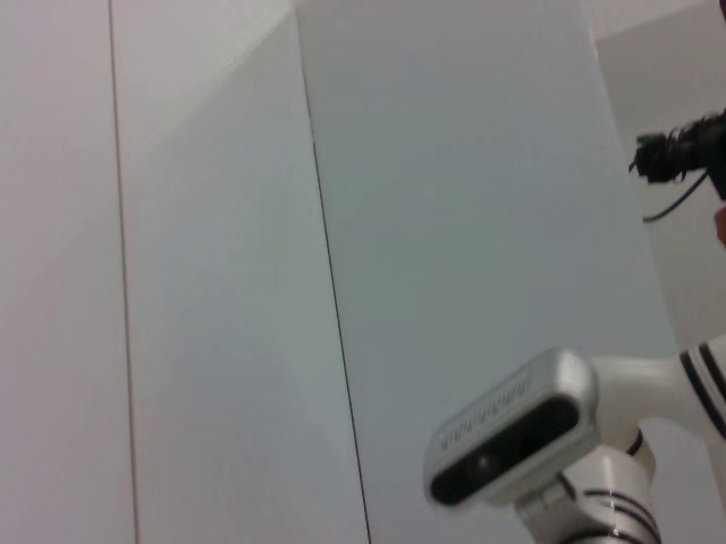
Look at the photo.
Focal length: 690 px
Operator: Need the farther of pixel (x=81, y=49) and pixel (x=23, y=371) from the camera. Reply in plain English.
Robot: Of pixel (x=81, y=49) and pixel (x=23, y=371), the one sitting further away is pixel (x=81, y=49).
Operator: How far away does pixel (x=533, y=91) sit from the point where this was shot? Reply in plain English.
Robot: Pixel (x=533, y=91) appears at a camera distance of 0.859 m.
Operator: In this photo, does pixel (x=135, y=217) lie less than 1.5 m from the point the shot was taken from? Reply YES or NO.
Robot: YES
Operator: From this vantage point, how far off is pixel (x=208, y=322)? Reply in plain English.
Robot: By my estimate, pixel (x=208, y=322) is 0.650 m from the camera.
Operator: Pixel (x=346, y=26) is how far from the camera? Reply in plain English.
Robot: By my estimate, pixel (x=346, y=26) is 0.999 m from the camera.
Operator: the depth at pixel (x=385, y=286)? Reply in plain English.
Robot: The photo places pixel (x=385, y=286) at a depth of 0.892 m.
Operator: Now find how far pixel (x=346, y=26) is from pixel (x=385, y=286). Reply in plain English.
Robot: Measured in 3D, the distance from pixel (x=385, y=286) to pixel (x=346, y=26) is 0.391 m.
